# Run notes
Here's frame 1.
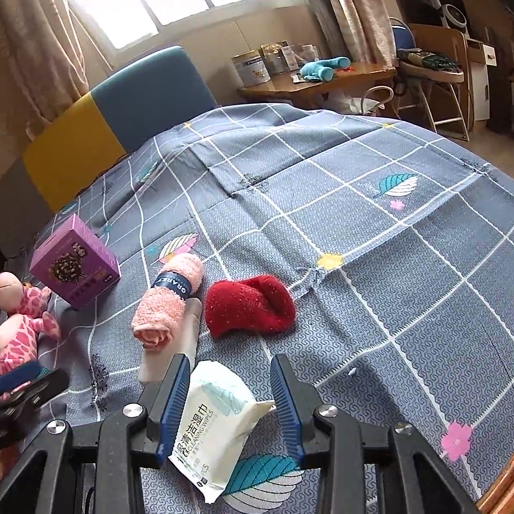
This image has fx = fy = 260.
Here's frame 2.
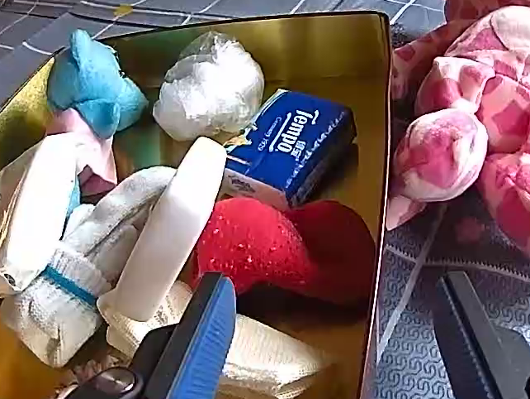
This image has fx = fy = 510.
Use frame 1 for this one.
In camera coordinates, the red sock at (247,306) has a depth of 23.5 cm.
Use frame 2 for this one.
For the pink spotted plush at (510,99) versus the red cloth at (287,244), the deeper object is the pink spotted plush.
